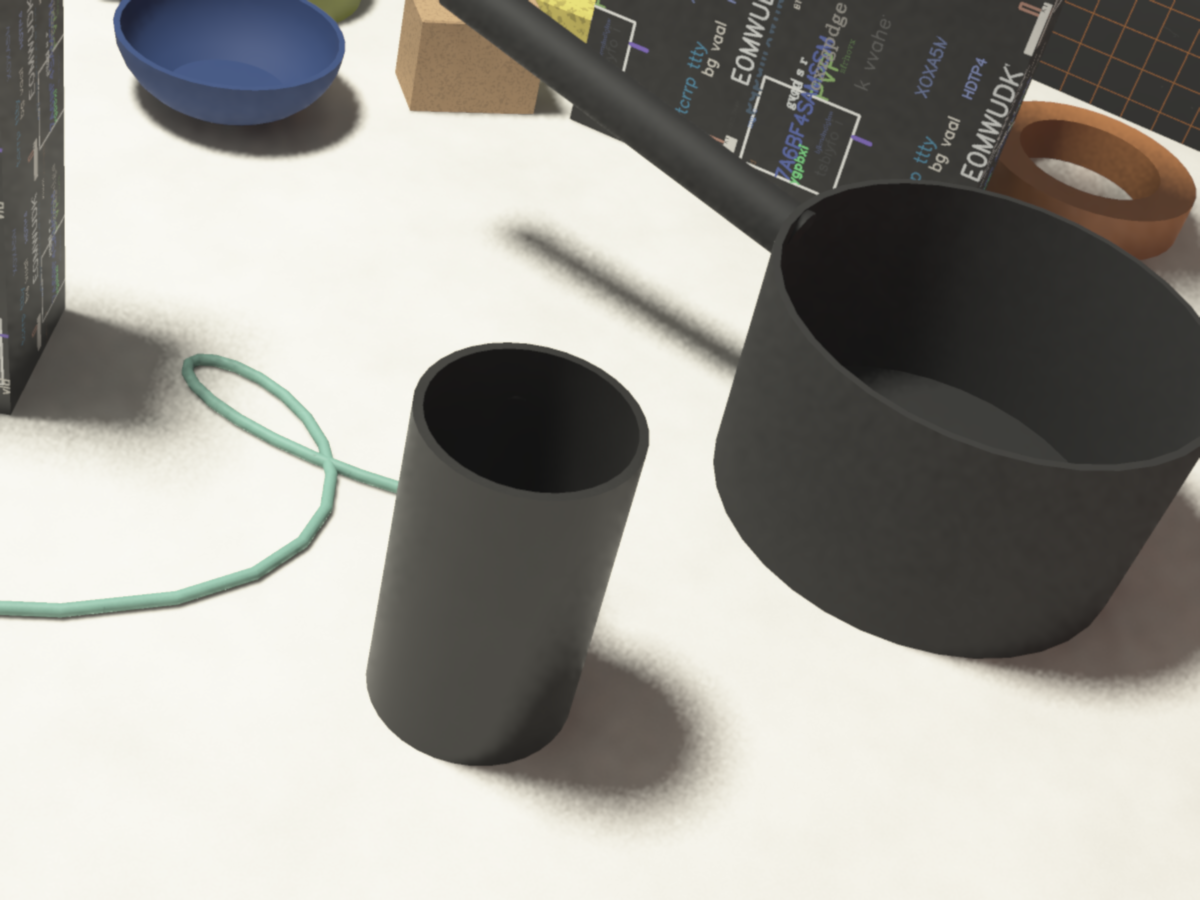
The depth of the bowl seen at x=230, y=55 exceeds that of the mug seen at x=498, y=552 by 341 mm.
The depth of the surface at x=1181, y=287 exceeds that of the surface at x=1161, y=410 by 192 mm.
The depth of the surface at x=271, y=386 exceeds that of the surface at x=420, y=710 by 119 mm.
